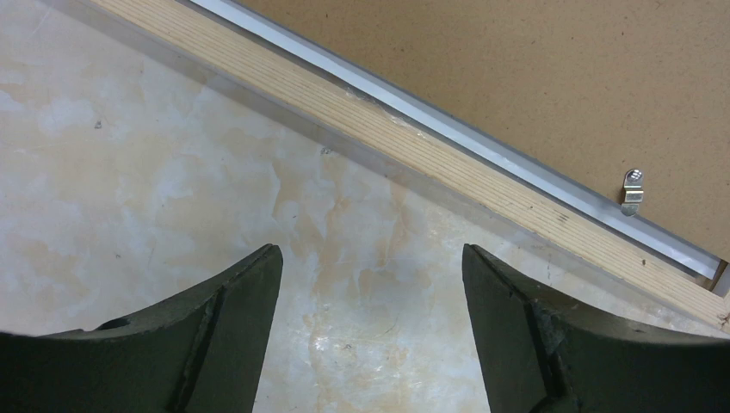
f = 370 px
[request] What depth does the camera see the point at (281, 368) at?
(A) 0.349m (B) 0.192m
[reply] B
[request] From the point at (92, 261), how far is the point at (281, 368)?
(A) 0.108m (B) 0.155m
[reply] A
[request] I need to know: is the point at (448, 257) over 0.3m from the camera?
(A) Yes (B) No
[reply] B
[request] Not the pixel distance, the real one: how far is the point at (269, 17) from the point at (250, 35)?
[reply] 0.012m
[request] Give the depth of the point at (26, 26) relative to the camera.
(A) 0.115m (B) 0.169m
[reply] B
